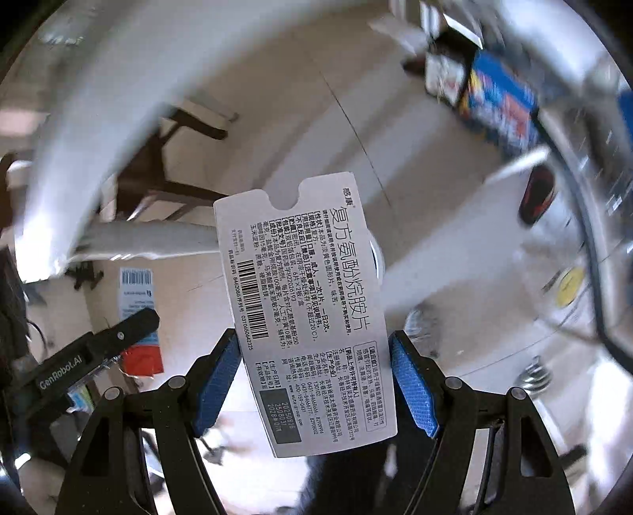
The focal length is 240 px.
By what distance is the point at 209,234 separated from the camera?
0.495 m

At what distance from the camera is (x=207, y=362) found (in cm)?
8.0

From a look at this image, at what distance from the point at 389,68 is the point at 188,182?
93.0cm

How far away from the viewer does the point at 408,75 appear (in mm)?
585

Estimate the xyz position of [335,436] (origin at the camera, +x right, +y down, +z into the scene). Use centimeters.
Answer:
(1.1, 8.4, 10.1)

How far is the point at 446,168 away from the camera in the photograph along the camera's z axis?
589 millimetres

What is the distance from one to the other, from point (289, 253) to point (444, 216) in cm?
64.1

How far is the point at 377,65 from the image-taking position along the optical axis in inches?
24.24

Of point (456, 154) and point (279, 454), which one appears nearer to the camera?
point (279, 454)

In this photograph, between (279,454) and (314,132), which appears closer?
(279,454)

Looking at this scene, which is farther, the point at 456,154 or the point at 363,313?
the point at 456,154

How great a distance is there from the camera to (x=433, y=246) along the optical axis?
0.621 m

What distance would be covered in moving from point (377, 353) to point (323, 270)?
0.150ft

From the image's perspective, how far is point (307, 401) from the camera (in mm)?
102

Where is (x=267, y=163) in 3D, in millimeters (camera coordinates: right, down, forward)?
(-162, -368, 778)

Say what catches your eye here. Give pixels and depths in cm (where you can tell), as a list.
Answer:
- white medicine box (307, 312): 10.5 cm
- milk carton (136, 293)

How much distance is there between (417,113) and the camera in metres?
0.597

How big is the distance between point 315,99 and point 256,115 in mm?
244
